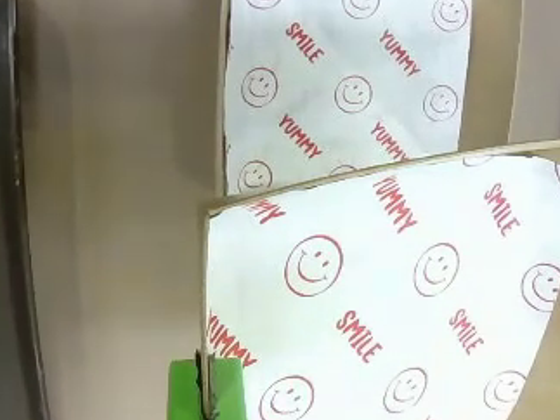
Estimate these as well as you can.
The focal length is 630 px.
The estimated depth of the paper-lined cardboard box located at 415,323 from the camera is 181 millimetres.
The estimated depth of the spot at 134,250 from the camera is 303 millimetres.
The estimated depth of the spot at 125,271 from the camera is 306 millimetres.
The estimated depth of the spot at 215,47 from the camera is 276 millimetres.
